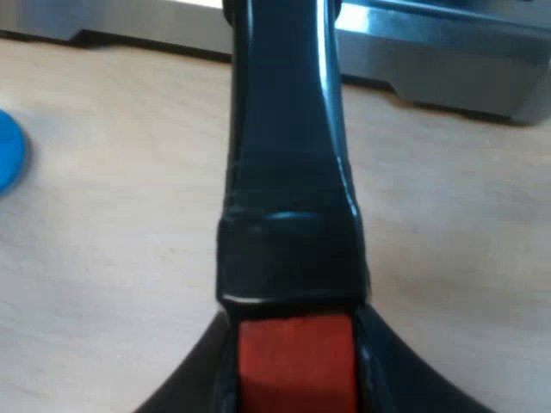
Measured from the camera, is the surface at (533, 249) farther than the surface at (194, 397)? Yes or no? yes
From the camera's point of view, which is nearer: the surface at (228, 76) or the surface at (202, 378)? the surface at (202, 378)
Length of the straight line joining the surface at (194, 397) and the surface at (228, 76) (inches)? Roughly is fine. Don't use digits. nine inches
